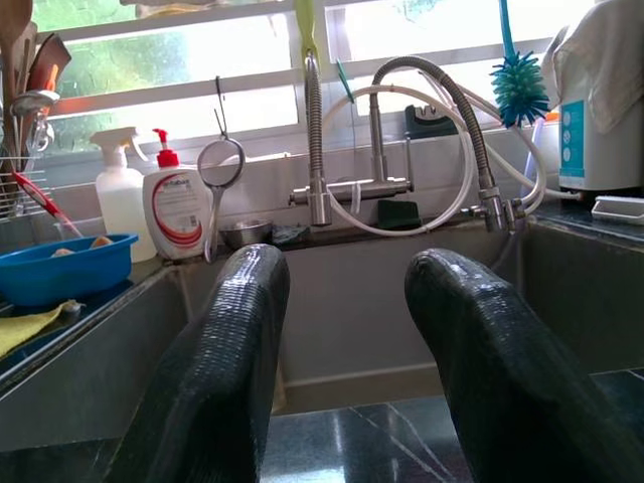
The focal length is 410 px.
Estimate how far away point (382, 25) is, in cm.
66.9
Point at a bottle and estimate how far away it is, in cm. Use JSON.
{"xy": [119, 183], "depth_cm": 59.0}
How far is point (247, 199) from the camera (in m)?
0.639
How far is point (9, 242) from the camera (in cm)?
58.7
